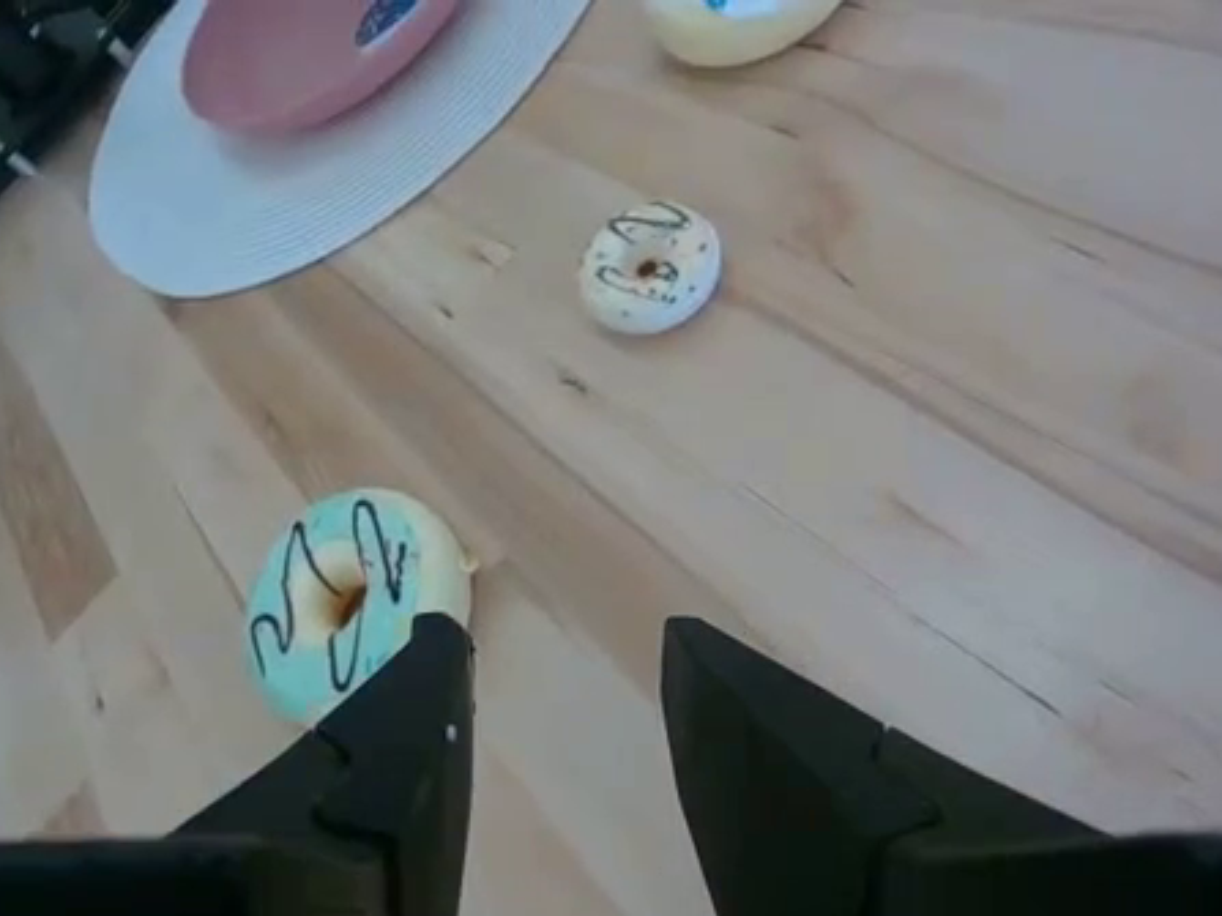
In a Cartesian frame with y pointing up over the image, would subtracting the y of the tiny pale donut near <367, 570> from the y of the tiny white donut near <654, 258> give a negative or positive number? Positive
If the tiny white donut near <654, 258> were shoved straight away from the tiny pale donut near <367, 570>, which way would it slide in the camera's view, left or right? Right
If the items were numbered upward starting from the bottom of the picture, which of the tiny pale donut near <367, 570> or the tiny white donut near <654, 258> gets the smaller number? The tiny pale donut
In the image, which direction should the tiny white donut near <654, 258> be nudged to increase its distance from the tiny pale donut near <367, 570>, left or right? Right
